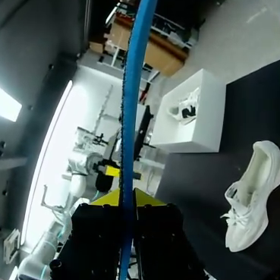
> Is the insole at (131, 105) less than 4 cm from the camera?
no
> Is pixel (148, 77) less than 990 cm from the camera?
yes
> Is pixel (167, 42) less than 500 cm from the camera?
yes
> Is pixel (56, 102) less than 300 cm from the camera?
no
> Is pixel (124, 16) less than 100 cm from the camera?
no
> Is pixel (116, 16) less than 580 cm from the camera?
yes
